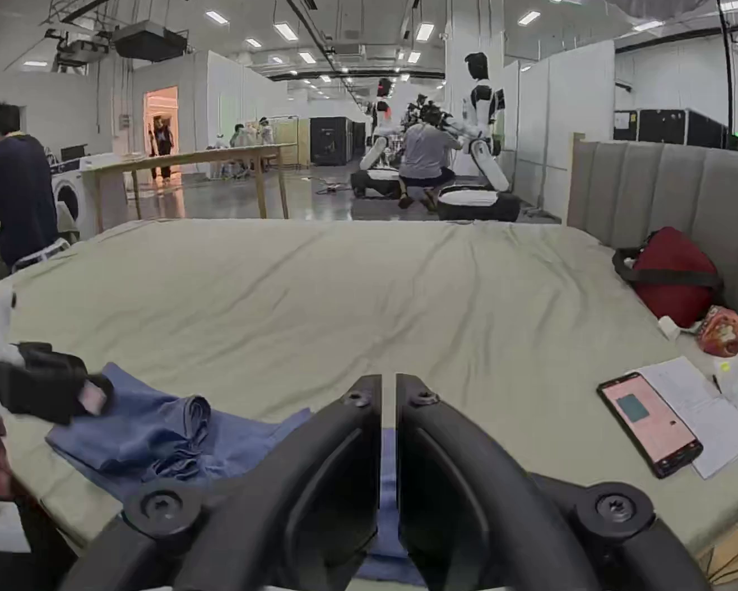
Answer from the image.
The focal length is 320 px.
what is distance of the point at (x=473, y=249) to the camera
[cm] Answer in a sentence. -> Along the camera's viewing axis, the point at (x=473, y=249) is 84.9 centimetres out.
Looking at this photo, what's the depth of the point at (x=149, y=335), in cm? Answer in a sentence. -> From the lens, the point at (x=149, y=335) is about 47.0 centimetres away.
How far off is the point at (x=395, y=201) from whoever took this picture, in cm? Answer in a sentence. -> Looking through the camera, the point at (x=395, y=201) is about 374.4 centimetres away.
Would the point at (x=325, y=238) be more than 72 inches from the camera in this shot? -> No.
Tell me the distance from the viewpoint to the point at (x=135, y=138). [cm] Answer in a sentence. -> The point at (x=135, y=138) appears at a camera distance of 577.2 centimetres.
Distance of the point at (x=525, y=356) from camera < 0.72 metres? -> Yes.
